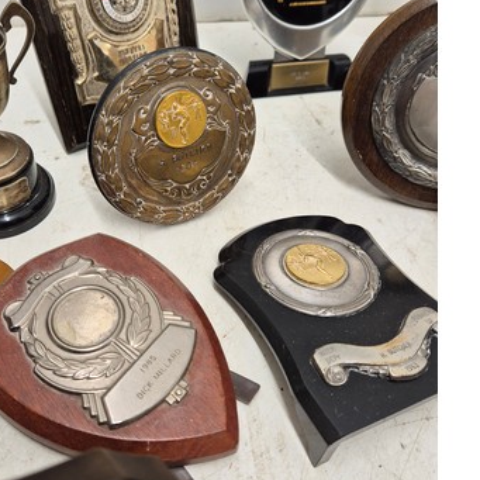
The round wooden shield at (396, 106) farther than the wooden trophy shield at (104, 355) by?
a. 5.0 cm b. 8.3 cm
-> b.
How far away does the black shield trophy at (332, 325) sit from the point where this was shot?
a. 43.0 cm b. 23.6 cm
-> a.
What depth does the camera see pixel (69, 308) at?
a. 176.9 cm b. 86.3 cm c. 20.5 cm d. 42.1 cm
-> d.
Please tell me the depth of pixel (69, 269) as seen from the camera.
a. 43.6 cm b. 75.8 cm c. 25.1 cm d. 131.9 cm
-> a.
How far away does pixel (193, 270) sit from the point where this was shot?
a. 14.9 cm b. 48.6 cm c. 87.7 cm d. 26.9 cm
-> b.
